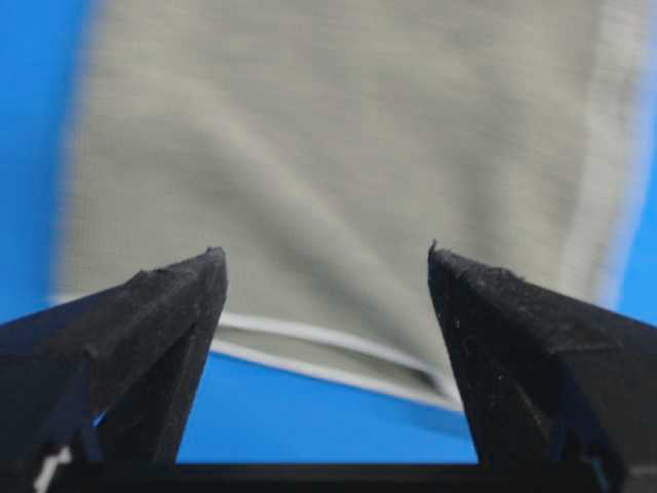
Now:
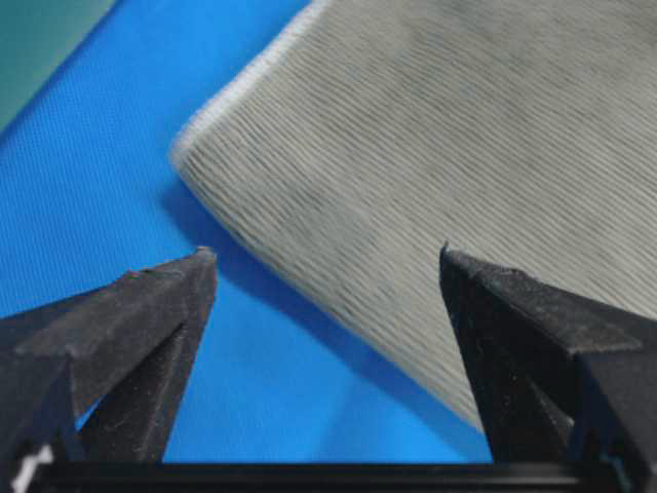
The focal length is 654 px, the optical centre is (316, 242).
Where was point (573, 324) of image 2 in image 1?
on the gripper
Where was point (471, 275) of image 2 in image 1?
on the gripper
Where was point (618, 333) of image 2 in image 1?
on the gripper
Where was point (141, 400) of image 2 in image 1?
on the gripper
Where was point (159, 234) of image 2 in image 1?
out of view
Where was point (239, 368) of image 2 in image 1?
out of view
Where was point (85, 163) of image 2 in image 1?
out of view
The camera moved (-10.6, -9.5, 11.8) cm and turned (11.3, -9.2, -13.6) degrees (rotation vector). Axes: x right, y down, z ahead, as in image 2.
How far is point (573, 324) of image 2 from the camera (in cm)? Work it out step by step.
Same point in image 1: it moves with the camera, so can't triangulate
Depth ~ 9.3 cm
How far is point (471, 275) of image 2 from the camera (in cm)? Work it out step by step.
Same point in image 1: it moves with the camera, so can't triangulate
Depth ~ 12.7 cm
